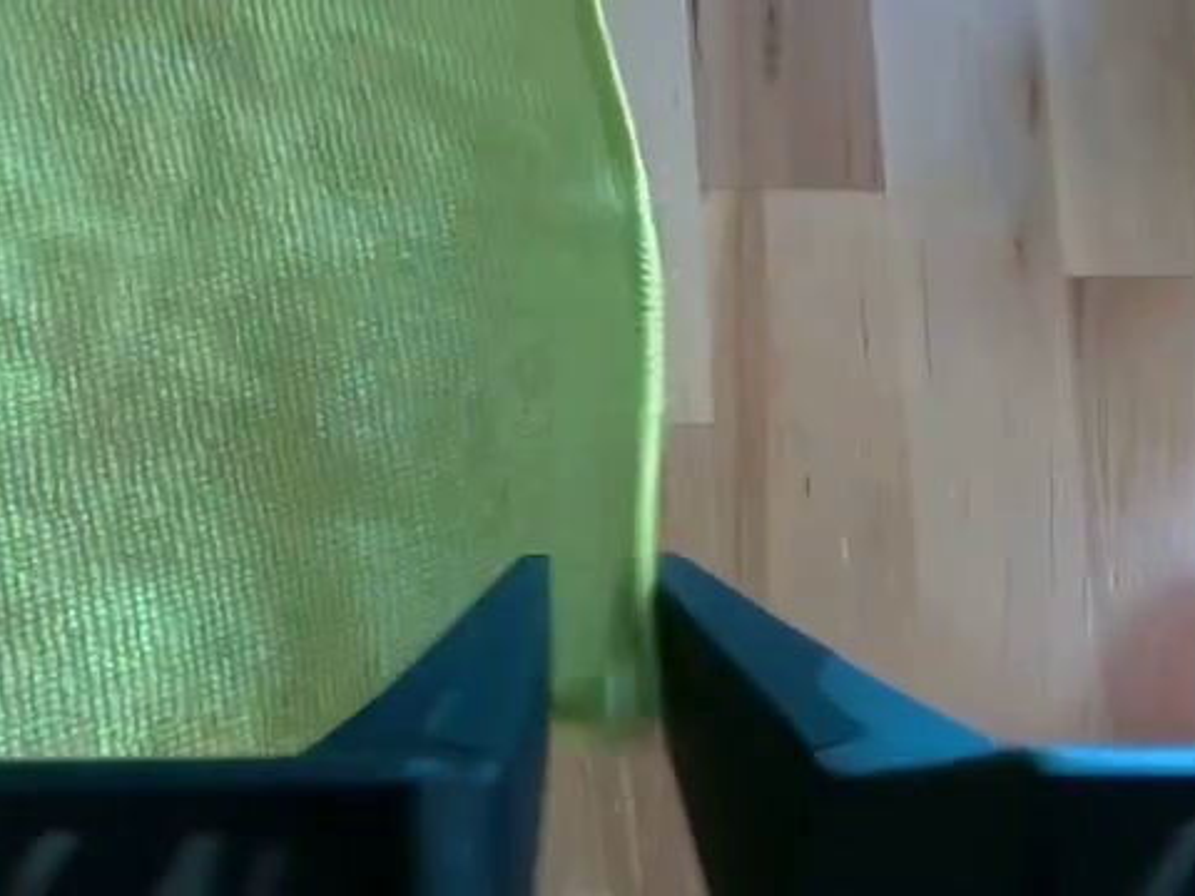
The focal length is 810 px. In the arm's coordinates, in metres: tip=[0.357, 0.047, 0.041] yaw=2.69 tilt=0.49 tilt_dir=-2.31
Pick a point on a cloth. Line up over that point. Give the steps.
Cloth: at (197, 262)
Where the gripper would land: (544, 571)
Offset right in the image: about -0.067 m
Offset up in the image: about 0.058 m
Image right, in the arm's axes = (cos(yaw), sin(yaw)) = (cos(2.69), sin(2.69)) = (-0.900, 0.436)
Image up, in the arm's axes = (-sin(yaw), cos(yaw)) = (-0.436, -0.900)
Move = offset right * image right + offset up * image up = -0.067 * (-0.900, 0.436) + 0.058 * (-0.436, -0.900) = (0.035, -0.081) m
Target = tip + move = (0.357, 0.047) + (0.035, -0.081) = (0.392, -0.034) m
Length of the move = sqrt(0.035^2 + (-0.081)^2) = 0.088 m
Lined up before moving (within 0.02 m)? 0.088 >= 0.02, so no
